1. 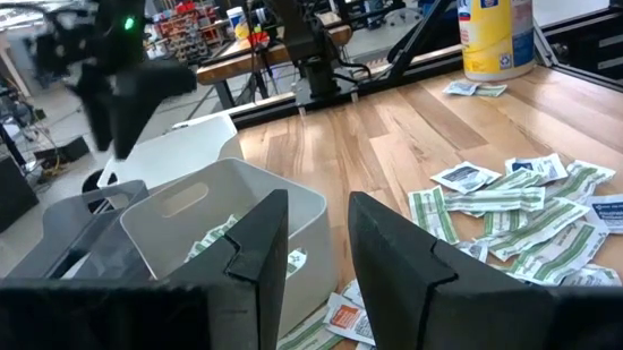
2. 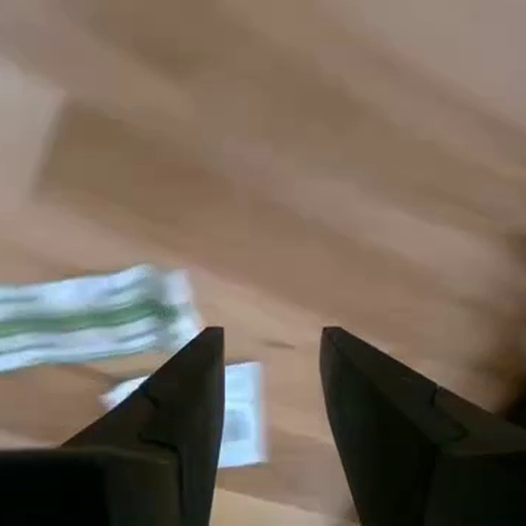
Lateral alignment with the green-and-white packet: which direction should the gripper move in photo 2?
left
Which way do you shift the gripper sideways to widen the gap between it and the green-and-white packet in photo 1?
left
